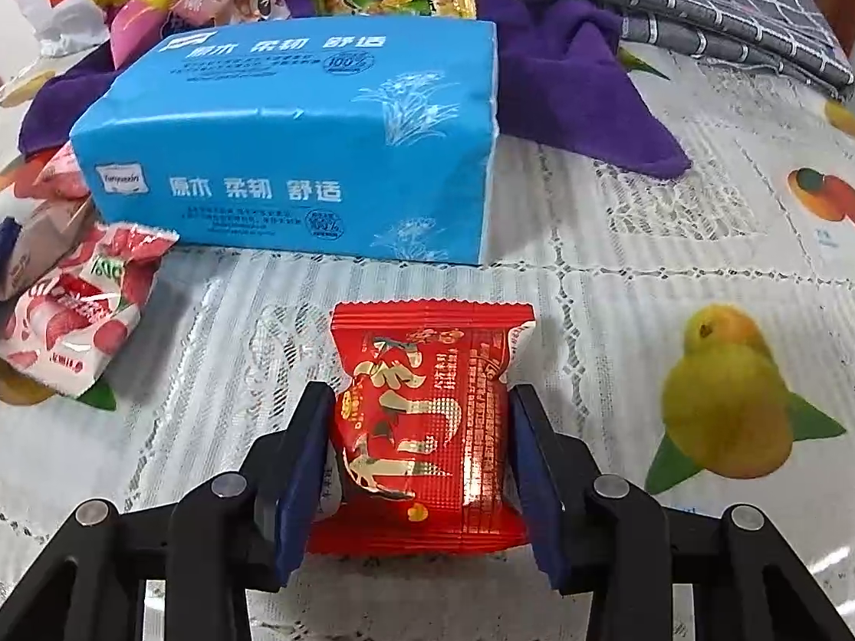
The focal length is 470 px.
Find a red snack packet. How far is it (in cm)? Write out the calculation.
Pixel: (417, 433)
Edge pixels: (333, 425), (506, 432)
Size in the image = √((506 − 333)² + (432 − 425)²) = 173 px
Physical size ≈ 4.0 cm
Depth = focal length × physical size / size in the image = 470 × 4.0 / 173 = 10.9 cm
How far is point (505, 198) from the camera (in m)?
0.185
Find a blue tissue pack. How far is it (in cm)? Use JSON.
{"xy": [344, 136], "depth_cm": 12.8}
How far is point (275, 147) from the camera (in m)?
0.134
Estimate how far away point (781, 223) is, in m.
0.176
